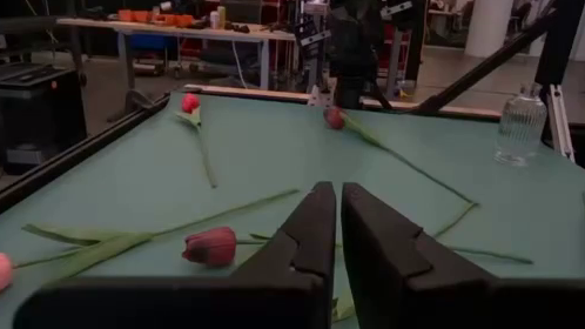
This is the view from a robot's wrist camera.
Which sideways direction is toward the green leaf at (x=75, y=236) for the gripper, left or right?
(A) right (B) left
Answer: B
To move the green leaf at (x=75, y=236) onto the spot where the stem at (x=519, y=260) is, which way and how far in camera left/right, up/down and forward/back?
(A) 43 cm left / 3 cm up / 3 cm forward (B) 43 cm left / 3 cm down / 3 cm forward (C) 43 cm right / 3 cm up / 3 cm forward (D) 43 cm right / 3 cm down / 3 cm forward
Answer: D
